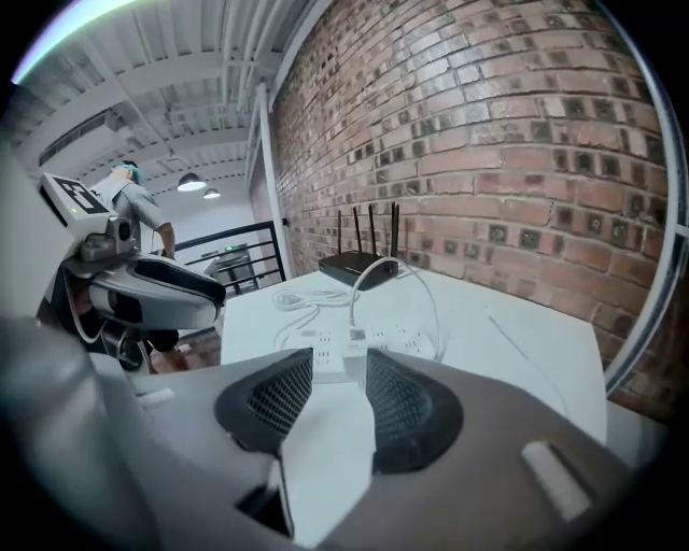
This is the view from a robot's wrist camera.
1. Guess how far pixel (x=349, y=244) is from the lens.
857mm
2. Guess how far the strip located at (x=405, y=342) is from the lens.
218mm
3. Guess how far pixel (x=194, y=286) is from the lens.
138mm
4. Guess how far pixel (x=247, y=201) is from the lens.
4317mm
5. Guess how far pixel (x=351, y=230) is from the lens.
806mm
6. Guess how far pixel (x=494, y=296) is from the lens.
313mm
